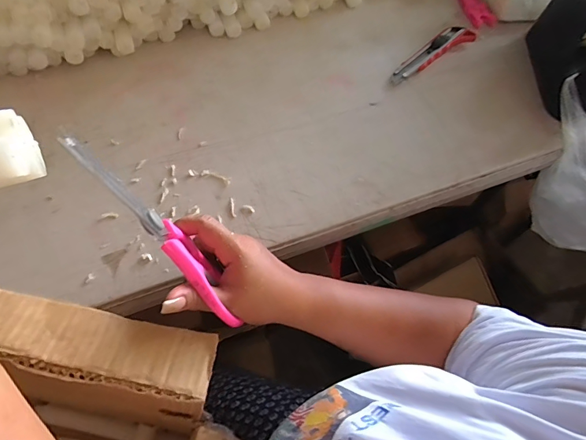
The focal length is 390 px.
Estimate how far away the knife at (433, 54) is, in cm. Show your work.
Edges: (389, 79), (474, 31)
Physical size parallel to the image plane ≈ 14.1 cm
Size in pixels = √((474 − 389)² + (79 − 31)²) = 98 px
Distance = focal length × physical size / size in pixels = 390 × 14.1 / 98 = 56.1 cm
